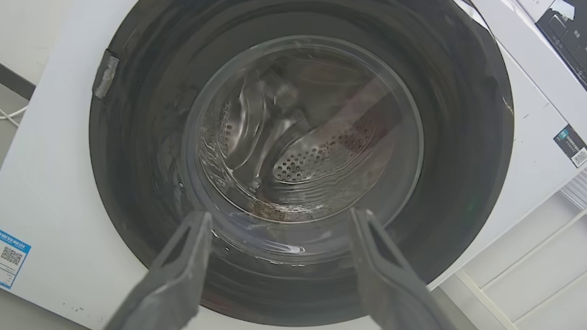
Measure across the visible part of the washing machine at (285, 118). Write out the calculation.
Actual size ≈ 61.7 cm
Edges: (66, 23), (519, 220)
Size in pixels = √((519 − 66)² + (220 − 23)²) = 494 px
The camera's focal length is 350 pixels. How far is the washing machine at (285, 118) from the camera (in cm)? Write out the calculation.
Depth = focal length × actual size ÷ size in pixels = 350 × 61.7 ÷ 494 = 43.7 cm
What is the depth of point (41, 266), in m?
0.521
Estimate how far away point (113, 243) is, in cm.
50.1
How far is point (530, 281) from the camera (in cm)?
179.8
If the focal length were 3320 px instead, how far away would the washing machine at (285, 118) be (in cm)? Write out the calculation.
Depth = focal length × actual size ÷ size in pixels = 3320 × 61.7 ÷ 494 = 414.7 cm
